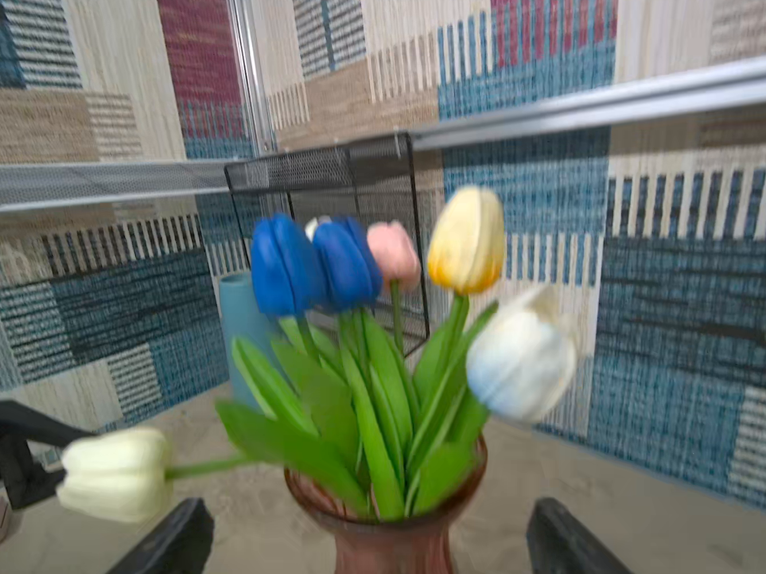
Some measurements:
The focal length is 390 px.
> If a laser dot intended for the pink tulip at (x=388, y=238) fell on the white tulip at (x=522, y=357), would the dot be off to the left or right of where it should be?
right
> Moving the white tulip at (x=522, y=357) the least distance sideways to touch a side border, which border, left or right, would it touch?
right
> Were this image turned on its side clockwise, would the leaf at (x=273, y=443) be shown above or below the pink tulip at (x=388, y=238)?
above
